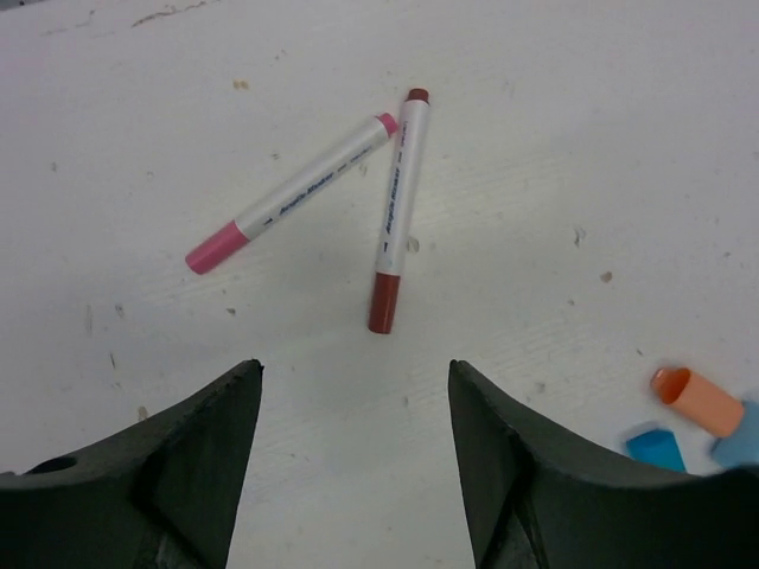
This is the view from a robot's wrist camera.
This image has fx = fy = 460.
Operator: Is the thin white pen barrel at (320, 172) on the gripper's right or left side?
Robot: left
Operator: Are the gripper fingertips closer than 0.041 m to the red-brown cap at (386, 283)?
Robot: No
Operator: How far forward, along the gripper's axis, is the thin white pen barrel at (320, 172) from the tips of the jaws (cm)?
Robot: 11.2
